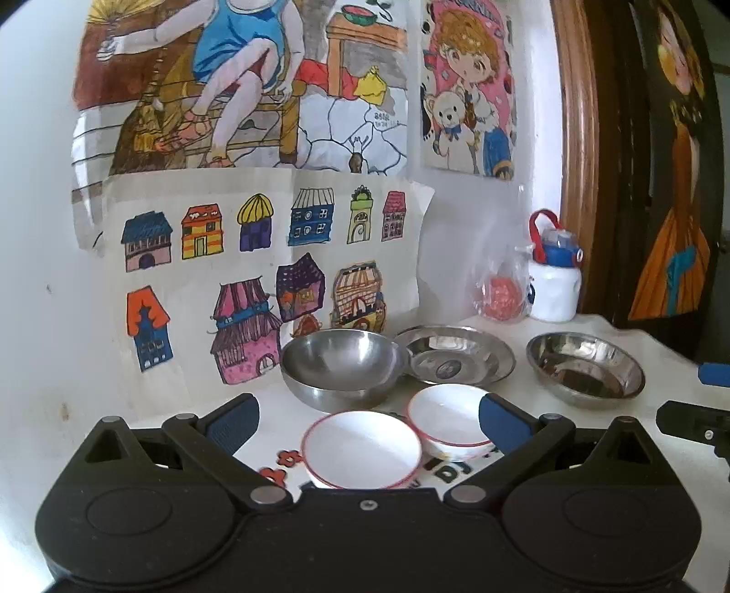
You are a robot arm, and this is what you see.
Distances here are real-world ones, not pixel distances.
- How far do you reckon point 273,254 is from point 542,388? Reply in plain English.
- My estimate is 33.4 centimeters.
- I want the one farther from the camera, point 149,65 or point 581,408. Reply in plain English.
- That's point 581,408.
- Distance from camera: which is greater, point 273,254 or point 386,468? Reply in plain English.
- Point 273,254 sits farther back.
